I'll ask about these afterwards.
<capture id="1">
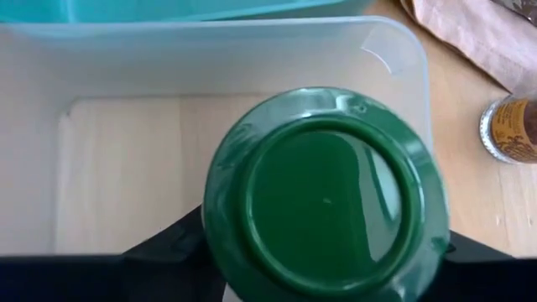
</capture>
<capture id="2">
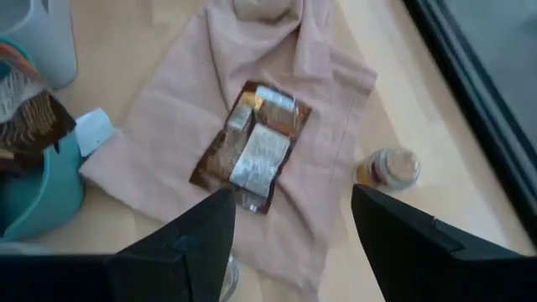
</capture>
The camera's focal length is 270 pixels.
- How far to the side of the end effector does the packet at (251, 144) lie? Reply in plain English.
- The left-right offset of the packet at (251, 144) with respect to the end effector is 2.7 centimetres left.
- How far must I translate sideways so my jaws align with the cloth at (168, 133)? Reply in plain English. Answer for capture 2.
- Lining my fingers up with the cloth at (168, 133) takes a sideways move of 10.9 centimetres left.
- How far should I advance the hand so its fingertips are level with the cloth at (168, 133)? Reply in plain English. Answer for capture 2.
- The forward offset of the cloth at (168, 133) from the gripper's fingertips along the gripper's pointing direction is 16.1 centimetres.
